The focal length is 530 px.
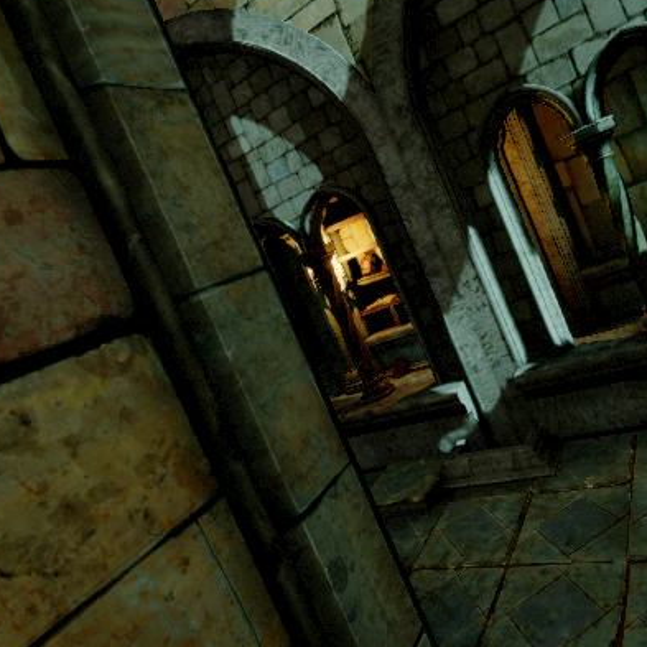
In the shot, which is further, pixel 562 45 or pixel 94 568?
pixel 562 45

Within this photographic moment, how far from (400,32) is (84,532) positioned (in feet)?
14.4

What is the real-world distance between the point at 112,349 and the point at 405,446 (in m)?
4.39

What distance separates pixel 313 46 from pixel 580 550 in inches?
191

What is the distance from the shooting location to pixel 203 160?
2287 millimetres

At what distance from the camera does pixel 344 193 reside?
17.5ft

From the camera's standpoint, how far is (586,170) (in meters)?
7.20

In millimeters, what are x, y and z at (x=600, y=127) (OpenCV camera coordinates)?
(2207, -1560, 3783)

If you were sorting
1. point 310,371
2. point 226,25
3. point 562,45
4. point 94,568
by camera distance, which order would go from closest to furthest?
point 94,568 → point 310,371 → point 562,45 → point 226,25

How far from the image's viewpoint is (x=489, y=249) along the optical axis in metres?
4.79

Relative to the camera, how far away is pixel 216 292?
7.12 feet

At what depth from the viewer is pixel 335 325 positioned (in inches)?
387

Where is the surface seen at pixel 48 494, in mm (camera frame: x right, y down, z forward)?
(-775, 481, 1731)

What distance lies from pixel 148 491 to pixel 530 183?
682 cm

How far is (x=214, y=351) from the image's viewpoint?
213cm

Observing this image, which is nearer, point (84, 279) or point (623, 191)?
point (84, 279)

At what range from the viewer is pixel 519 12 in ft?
13.0

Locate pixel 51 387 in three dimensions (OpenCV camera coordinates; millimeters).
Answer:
(-816, 183, 1801)

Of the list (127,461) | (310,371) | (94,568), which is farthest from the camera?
(310,371)

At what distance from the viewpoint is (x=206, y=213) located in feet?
7.32

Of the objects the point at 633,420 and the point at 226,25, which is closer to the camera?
the point at 633,420

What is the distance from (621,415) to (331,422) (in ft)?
10.6

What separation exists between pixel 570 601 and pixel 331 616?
5.84 feet
